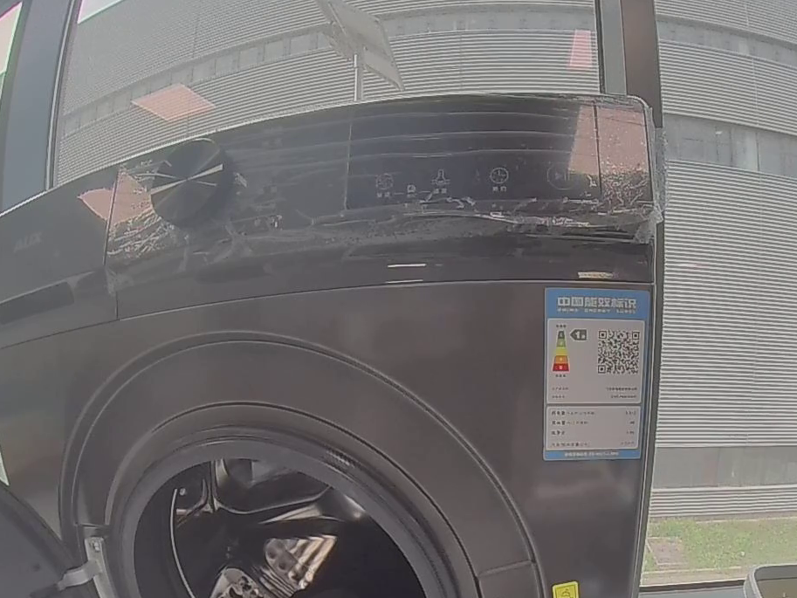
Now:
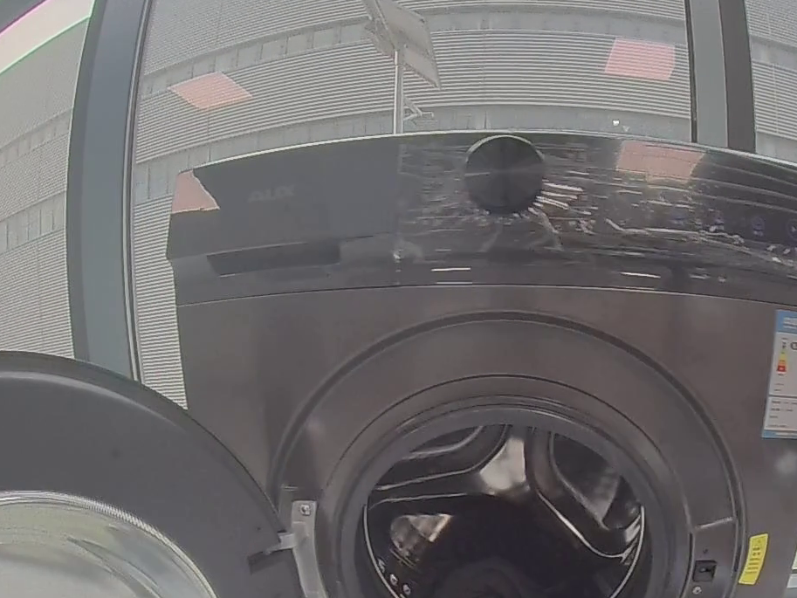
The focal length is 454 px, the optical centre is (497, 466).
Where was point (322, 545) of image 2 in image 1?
[115, 580]
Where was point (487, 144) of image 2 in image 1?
[176, 152]
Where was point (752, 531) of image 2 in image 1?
[555, 578]
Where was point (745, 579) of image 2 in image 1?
out of view
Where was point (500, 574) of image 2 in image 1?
out of view
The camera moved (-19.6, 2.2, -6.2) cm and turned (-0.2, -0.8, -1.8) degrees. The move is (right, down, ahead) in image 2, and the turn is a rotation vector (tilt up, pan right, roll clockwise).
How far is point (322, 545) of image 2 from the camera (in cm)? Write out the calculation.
In image 1: (115, 580)
Lens distortion: too large to triangulate
Depth by eye ≈ 41.5 cm
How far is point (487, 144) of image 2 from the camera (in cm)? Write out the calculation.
In image 1: (176, 152)
Lens distortion: too large to triangulate
Depth by eye ≈ 29.4 cm
